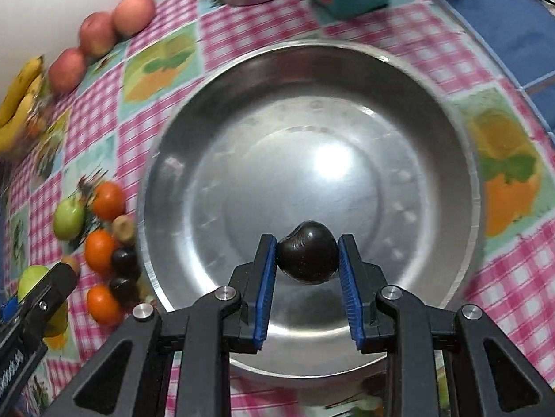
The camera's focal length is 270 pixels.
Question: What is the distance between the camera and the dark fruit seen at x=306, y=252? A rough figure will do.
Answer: approx. 4 inches

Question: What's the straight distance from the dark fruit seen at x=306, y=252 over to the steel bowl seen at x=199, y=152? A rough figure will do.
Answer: approx. 6 inches

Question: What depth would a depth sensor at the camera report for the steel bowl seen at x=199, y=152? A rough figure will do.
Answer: approx. 8 inches

